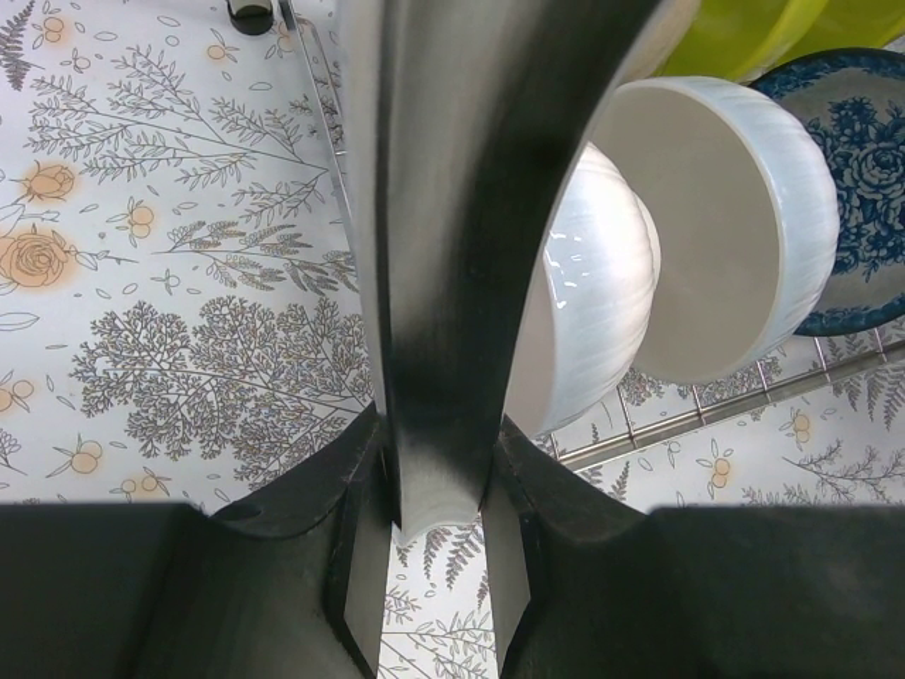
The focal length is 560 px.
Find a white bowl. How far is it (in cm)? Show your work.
Pixel: (730, 176)
Edges: (696, 77), (751, 363)
Span in the image = sqrt((751 - 696)^2 + (363 - 77)^2) = 291 px
Actual span: about 9.7 cm
Depth = focal length * actual span / span in the image = 560 * 9.7 / 291 = 18.7 cm
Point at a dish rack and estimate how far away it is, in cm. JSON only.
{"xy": [827, 371], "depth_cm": 33.5}
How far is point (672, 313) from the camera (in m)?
0.21
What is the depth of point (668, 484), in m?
0.30
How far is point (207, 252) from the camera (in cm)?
27.6
